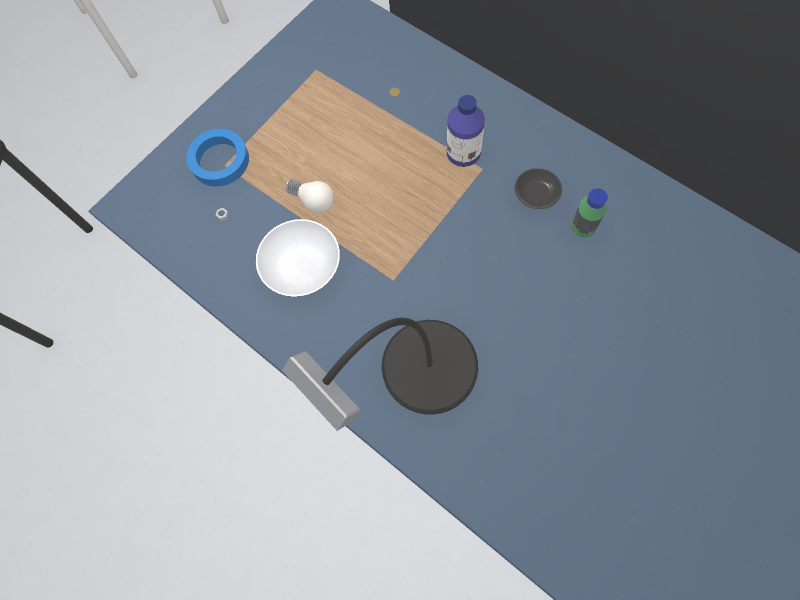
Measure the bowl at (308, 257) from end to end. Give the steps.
True size ≈ 14.2 cm
Opposite edges: (256, 257), (339, 257)
Size in pixels = 339 − 256 = 83 px
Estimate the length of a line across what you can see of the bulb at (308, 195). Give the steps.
True size ≈ 7.4 cm
Opposite edges: (293, 194), (333, 197)
Size in pixels = √((333 − 293)² + (197 − 194)²) = 40 px
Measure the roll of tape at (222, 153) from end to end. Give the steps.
True size ≈ 10.9 cm
Opposite edges: (192, 172), (243, 142)
Size in pixels = √((243 − 192)² + (172 − 142)²) = 59 px
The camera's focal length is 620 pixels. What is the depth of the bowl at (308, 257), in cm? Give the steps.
Depth = focal length × true size / size in pixels = 620 × 14.2 / 83 = 106.1 cm
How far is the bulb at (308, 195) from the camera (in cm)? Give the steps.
Depth = focal length × true size / size in pixels = 620 × 7.4 / 40 = 114.7 cm
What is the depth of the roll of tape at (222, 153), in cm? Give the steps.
Depth = focal length × true size / size in pixels = 620 × 10.9 / 59 = 114.5 cm
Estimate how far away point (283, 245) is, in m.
1.093
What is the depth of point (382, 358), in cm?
100.8
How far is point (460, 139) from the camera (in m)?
1.065
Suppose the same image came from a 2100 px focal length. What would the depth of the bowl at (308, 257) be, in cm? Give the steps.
Depth = focal length × true size / size in pixels = 2100 × 14.2 / 83 = 359.3 cm
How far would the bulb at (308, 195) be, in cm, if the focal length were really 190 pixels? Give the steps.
Depth = focal length × true size / size in pixels = 190 × 7.4 / 40 = 35.1 cm
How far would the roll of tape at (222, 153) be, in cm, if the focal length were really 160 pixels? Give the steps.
Depth = focal length × true size / size in pixels = 160 × 10.9 / 59 = 29.6 cm
